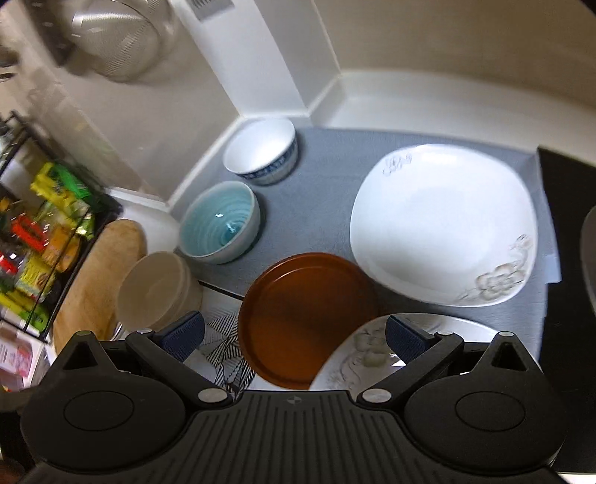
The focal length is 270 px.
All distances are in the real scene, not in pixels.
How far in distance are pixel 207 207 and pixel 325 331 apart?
24.6 cm

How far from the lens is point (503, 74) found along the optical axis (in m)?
0.293

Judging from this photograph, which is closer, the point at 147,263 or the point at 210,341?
the point at 210,341

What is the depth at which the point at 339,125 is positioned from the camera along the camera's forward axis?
0.454 meters

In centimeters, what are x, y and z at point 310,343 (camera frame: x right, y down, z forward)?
(1.6, 9.8, 28.4)

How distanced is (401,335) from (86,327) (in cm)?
55.9

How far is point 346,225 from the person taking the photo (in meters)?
0.338

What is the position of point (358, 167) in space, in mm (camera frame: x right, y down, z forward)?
(89, -117, 377)

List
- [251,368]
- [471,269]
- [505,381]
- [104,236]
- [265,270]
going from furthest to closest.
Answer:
[104,236], [265,270], [251,368], [471,269], [505,381]

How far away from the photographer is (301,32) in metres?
0.359

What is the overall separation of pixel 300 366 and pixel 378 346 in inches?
3.32

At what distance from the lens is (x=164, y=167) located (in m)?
0.406

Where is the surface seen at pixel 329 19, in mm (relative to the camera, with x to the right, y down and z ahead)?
(62, -411, 373)

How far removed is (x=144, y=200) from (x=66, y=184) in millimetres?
265

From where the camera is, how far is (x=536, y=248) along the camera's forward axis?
22.2 centimetres

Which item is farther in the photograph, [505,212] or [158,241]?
[158,241]

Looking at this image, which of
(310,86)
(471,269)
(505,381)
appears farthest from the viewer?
(310,86)

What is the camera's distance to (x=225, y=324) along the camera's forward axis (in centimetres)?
33.4

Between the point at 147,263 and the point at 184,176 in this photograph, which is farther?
the point at 184,176

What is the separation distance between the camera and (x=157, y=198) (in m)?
0.425

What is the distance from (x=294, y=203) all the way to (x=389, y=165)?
14.2 cm

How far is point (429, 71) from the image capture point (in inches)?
14.80

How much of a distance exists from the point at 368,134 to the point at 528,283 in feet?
1.010
